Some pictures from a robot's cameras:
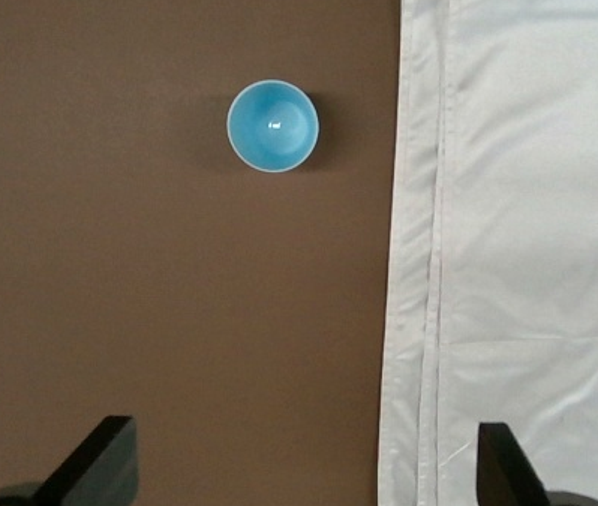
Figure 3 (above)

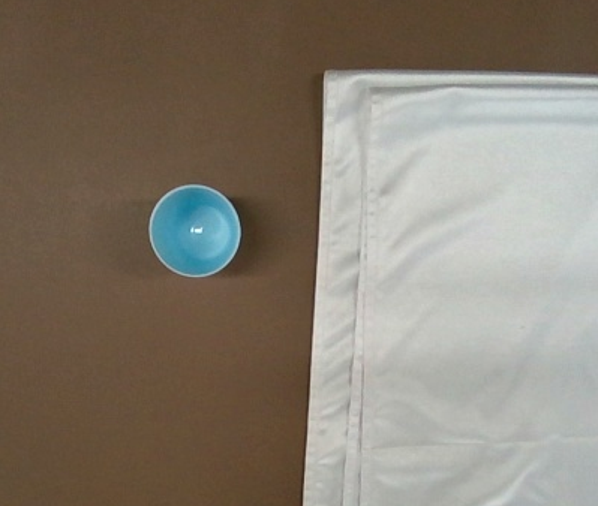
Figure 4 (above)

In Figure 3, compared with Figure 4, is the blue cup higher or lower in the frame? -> Higher
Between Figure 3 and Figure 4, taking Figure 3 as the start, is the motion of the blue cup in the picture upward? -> No
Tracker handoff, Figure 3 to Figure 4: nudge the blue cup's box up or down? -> Down
